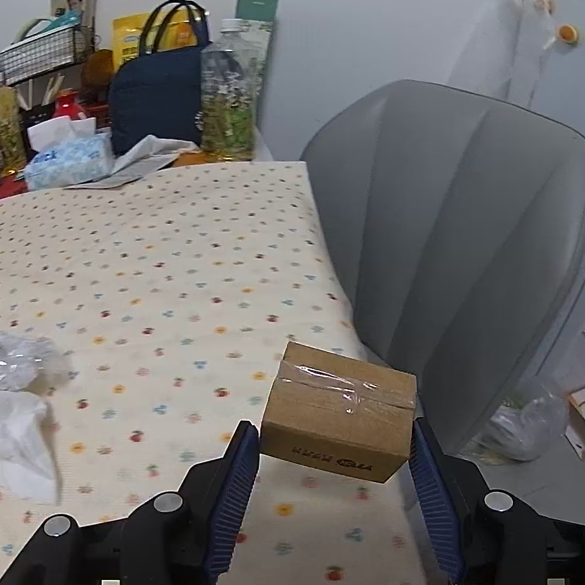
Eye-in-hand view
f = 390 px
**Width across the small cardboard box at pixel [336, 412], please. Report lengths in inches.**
around 1.7 in

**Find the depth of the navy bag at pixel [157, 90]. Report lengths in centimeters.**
around 50.9 cm

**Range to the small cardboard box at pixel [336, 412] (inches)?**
around 4.5 in

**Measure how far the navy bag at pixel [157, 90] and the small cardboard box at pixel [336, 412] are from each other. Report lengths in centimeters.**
around 64.7 cm

